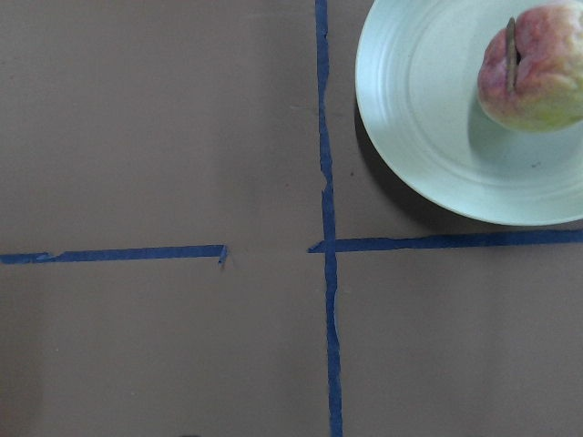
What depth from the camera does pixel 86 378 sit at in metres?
0.392

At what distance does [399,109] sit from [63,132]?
32.3 centimetres

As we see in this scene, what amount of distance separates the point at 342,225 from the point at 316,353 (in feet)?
0.348

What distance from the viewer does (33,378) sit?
0.407 metres

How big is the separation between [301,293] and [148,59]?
261 mm

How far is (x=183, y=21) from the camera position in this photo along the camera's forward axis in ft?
1.287

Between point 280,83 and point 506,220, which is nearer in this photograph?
point 506,220

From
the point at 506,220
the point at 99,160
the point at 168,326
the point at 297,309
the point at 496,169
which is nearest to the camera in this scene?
the point at 506,220

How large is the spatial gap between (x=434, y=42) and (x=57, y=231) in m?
0.381

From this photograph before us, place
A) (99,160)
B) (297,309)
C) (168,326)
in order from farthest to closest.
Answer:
(99,160)
(168,326)
(297,309)

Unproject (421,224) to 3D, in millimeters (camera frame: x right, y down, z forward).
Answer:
(100, 6, 328)

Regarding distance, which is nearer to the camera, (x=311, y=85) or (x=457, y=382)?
(x=457, y=382)

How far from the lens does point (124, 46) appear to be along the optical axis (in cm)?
40.6

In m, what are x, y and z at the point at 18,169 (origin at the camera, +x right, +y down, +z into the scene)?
(-0.279, -0.048, 0.428)

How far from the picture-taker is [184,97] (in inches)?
15.22

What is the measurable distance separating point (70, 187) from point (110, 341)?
15.4 cm

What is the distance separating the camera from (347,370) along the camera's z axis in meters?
0.334

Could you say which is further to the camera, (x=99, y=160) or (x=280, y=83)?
(x=99, y=160)

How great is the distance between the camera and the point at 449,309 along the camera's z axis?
31.9 cm

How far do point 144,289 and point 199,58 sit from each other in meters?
0.217

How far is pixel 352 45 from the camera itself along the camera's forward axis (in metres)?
0.351

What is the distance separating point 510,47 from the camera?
0.866ft

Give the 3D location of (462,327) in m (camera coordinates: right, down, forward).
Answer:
(0.127, 0.083, 0.315)
